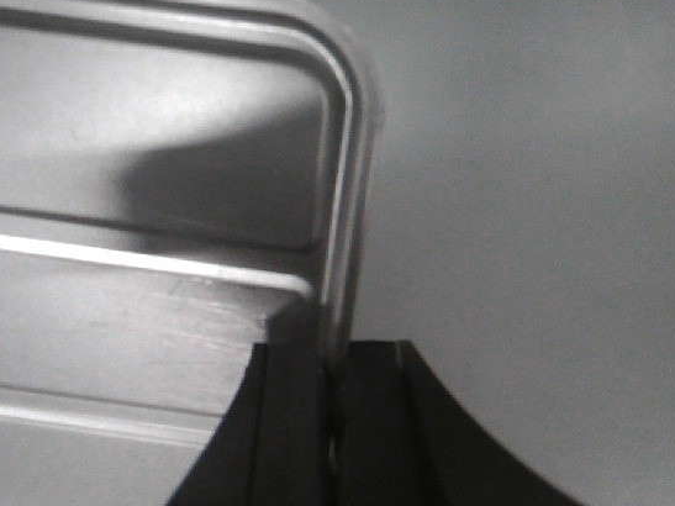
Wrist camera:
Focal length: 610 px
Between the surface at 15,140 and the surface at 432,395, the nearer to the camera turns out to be the surface at 432,395.
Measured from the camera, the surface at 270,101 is 5 inches away.
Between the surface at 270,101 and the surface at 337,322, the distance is 2 inches.
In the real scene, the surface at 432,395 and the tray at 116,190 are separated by 3 inches, point to point.
